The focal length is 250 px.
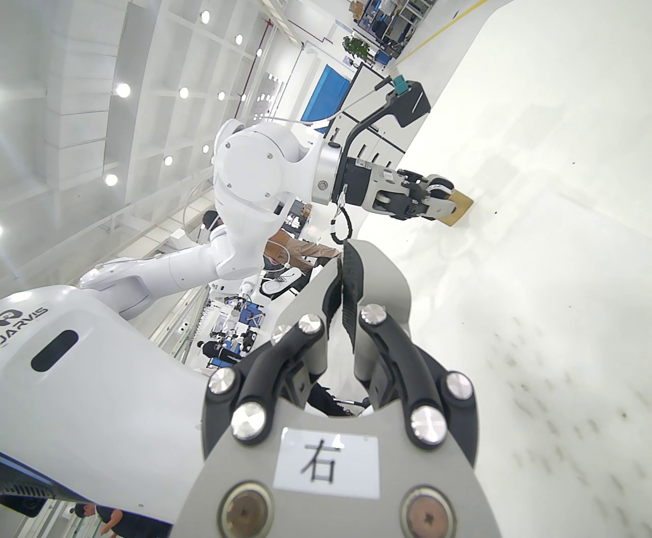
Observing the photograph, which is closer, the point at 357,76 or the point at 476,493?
the point at 476,493

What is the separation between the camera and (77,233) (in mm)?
3396

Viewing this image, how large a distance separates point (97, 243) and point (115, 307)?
4.772 m

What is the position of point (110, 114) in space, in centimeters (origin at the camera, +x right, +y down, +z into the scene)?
(-288.2, -187.7, 306.9)

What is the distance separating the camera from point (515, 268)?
21.0cm

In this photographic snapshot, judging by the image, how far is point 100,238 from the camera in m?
3.860

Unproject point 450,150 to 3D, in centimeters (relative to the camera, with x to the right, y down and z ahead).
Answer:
(21.5, -17.7, 40.9)

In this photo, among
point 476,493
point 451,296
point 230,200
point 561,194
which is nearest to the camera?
point 476,493

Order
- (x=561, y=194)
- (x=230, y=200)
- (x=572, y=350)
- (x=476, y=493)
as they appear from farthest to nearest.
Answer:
(x=230, y=200)
(x=561, y=194)
(x=572, y=350)
(x=476, y=493)

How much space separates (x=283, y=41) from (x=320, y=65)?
0.969 meters

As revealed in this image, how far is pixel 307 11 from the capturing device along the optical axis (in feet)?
16.345

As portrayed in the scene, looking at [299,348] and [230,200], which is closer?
[299,348]

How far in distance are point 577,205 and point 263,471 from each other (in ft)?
0.872

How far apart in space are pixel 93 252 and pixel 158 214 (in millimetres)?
1454

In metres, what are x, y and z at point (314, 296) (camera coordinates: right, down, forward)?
(-0.004, 0.017, 0.101)

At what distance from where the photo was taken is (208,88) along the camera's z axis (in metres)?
4.574

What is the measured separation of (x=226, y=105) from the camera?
17.443 feet

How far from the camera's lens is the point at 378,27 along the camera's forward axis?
4.633 meters

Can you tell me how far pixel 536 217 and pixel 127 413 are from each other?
1.802ft

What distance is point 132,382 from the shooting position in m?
0.348

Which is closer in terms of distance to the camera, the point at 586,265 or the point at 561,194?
the point at 586,265

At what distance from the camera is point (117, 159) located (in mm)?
3514

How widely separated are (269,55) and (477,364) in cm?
710.6
